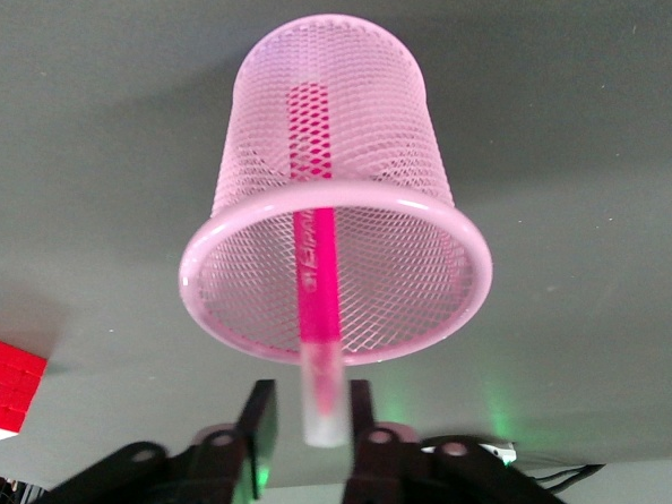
Point to the pink marker, then give the depth in mm.
Answer:
(316,288), 138 mm
The surface at (169,153) — depth?
Answer:
203 mm.
Estimate the camera's range to the surface at (201,404).
Answer:
452 mm.
